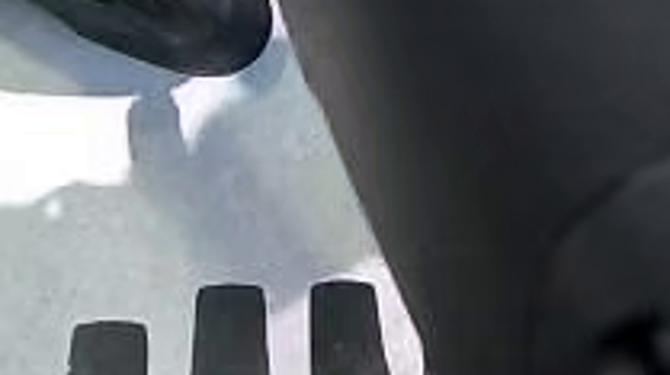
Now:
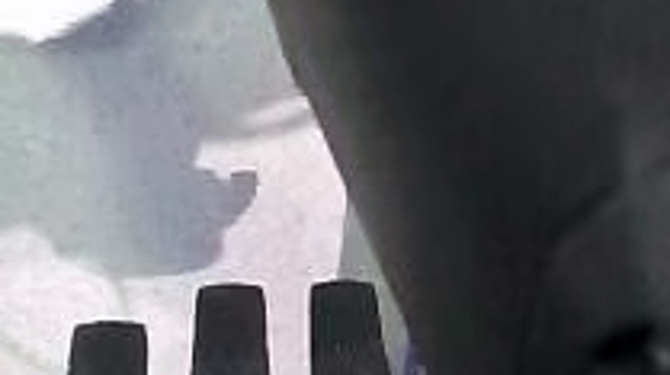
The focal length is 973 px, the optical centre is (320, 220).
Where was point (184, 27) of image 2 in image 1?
[269, 144]
